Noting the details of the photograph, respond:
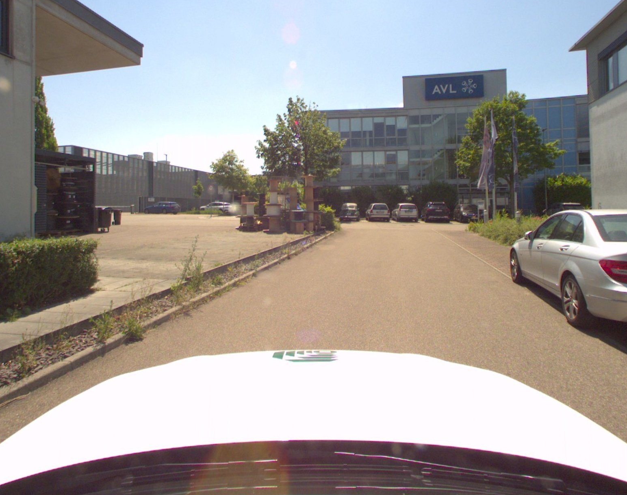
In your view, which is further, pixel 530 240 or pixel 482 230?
pixel 482 230

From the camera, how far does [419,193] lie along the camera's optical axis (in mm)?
38845

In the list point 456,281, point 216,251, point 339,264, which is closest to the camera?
point 456,281

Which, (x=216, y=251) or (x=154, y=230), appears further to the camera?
(x=154, y=230)

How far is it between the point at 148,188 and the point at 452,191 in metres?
51.9

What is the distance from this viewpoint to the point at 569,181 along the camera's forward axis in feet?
113

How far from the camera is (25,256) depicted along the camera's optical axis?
5079mm

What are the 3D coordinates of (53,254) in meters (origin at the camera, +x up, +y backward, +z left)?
(-0.09, -5.29, 3.55)

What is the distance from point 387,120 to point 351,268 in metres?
34.6

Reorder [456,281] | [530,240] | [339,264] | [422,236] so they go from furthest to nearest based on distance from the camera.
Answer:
[422,236] > [339,264] > [456,281] > [530,240]

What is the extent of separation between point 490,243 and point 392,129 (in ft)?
109

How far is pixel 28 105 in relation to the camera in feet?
19.9

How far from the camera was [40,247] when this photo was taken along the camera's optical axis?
5103 mm

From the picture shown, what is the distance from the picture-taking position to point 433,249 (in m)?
13.2

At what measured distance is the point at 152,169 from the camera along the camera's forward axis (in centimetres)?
6823

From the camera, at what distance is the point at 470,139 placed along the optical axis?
3963cm

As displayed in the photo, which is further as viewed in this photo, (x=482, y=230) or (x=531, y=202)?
(x=531, y=202)

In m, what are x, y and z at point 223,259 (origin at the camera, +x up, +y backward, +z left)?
(-0.28, -9.89, 2.26)

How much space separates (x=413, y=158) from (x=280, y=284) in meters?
36.0

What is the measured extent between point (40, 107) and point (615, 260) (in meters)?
8.37

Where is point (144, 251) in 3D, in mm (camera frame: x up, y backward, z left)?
(-91, -11987, 5201)

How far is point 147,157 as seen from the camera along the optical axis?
75.1 metres

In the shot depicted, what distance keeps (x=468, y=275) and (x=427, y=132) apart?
37.0 metres
